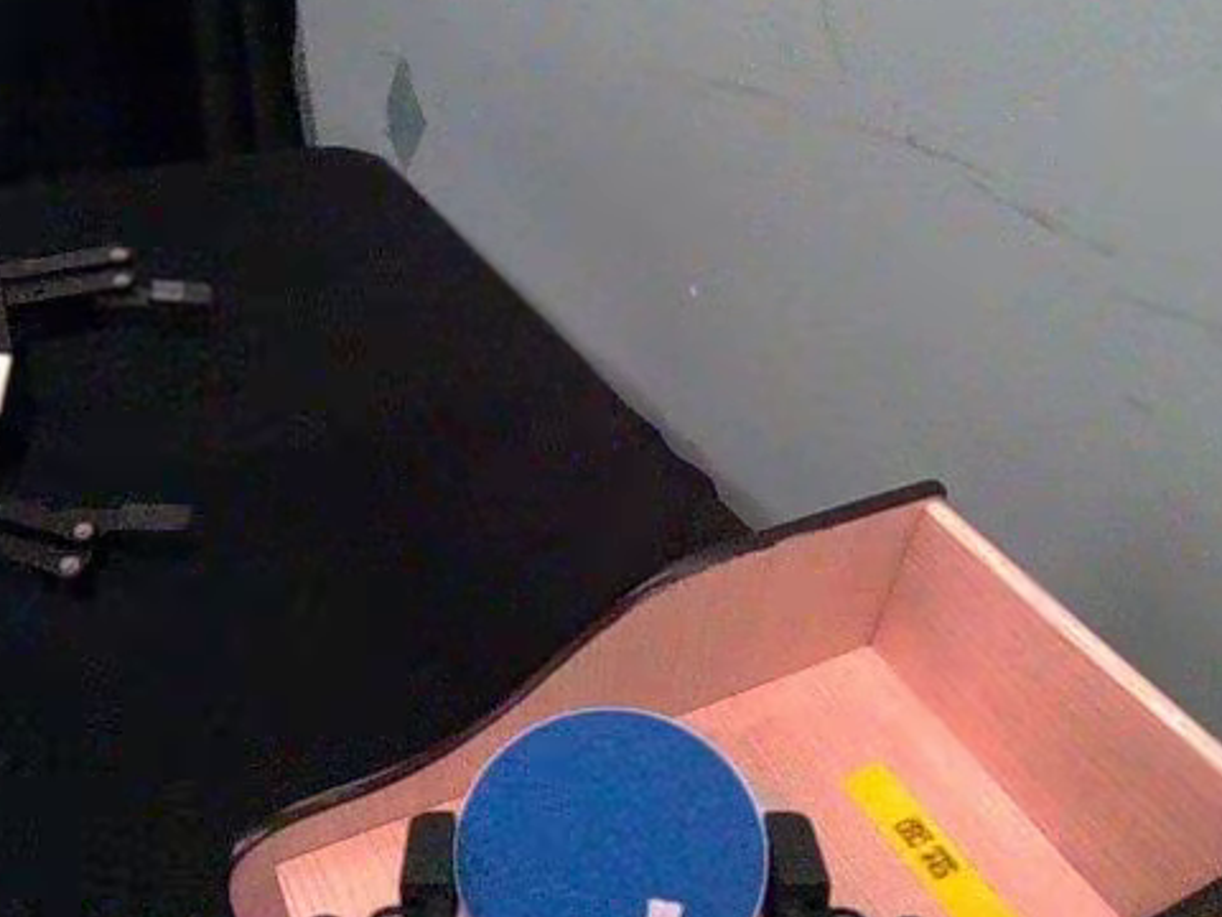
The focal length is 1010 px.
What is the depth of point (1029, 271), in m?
0.300
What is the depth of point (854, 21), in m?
0.329
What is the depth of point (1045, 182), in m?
0.287
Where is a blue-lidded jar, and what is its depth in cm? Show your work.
Pixel: (609, 872)
Opposite edges: (456, 859), (765, 859)
Span in pixels = 765 - 456 = 309 px
Actual span ≈ 4.6 cm
Depth = focal length * actual span / span in pixels = 1010 * 4.6 / 309 = 15.0 cm
